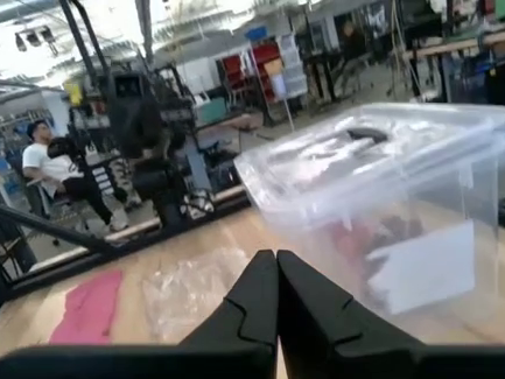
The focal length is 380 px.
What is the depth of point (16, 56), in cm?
449.4
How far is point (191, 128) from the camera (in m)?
0.625
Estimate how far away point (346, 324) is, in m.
0.065
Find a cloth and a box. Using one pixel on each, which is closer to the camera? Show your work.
Cloth: pixel (84, 325), depth ≈ 52.7 cm
Box: pixel (372, 187), depth ≈ 24.8 cm
Comparison: 24.8 < 52.7
Answer: box
